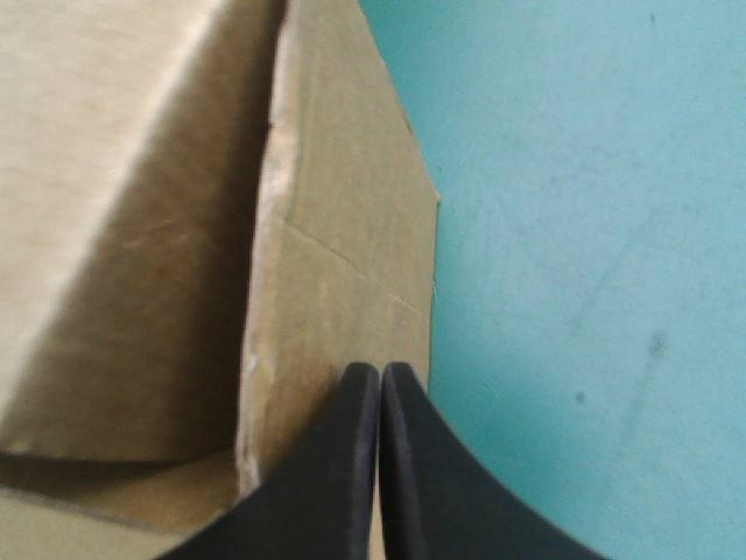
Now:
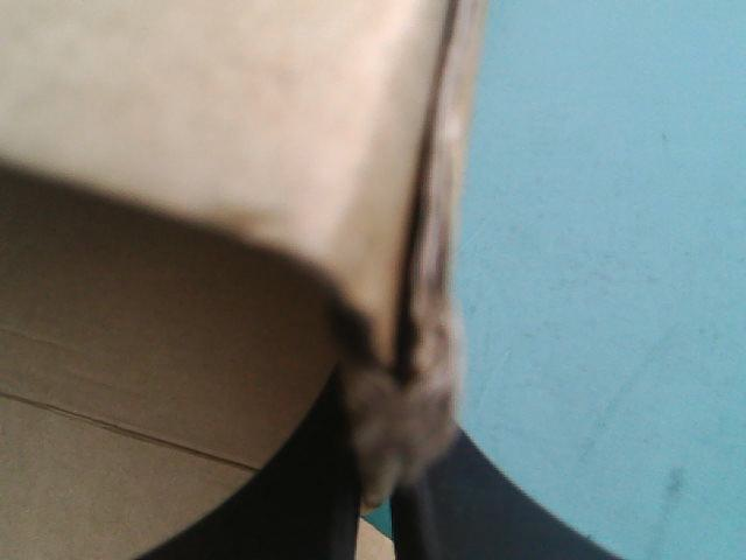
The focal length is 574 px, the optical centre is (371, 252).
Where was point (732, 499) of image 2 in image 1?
[711, 353]
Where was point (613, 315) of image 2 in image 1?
[601, 204]
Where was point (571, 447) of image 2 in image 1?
[563, 322]
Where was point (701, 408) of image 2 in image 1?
[683, 278]
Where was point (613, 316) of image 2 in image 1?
[601, 205]
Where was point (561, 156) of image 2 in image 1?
[548, 57]
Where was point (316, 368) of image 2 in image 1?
hidden
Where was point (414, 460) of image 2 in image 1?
on the gripper
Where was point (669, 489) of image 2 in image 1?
[651, 349]
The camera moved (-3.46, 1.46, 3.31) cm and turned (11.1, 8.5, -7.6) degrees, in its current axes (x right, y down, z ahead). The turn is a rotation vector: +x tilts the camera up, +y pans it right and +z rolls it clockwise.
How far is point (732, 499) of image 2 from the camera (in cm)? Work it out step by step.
Same point in image 1: (711, 353)
Lens distortion: small
With the camera's turn undone = (711, 353) rotated by (-11.1, -8.5, 7.6) degrees = (598, 500)
Shift in x = 598 - 732 = -134 px
Pixels from centre = 598 - 371 = 227 px
Depth = (focal length × move right - pixels from centre × move ahead) / shift = (574 × (-3.46) - 227 × 3.31) / (-134) = (-1986.04 - 751.37) / (-134) = -2737.41 / (-134) = 20.4 cm
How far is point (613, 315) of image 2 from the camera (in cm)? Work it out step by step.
Same point in image 1: (601, 204)
Lens distortion: small
With the camera's turn undone = (601, 204) rotated by (-11.1, -8.5, 7.6) degrees = (505, 339)
Shift in x = 505 - 613 = -108 px
Pixels from centre = 505 - 371 = 134 px
Depth = (focal length × move right - pixels from centre × move ahead) / shift = (574 × (-3.46) - 134 × 3.31) / (-108) = (-1986.04 - 443.54) / (-108) = -2429.58 / (-108) = 22.5 cm
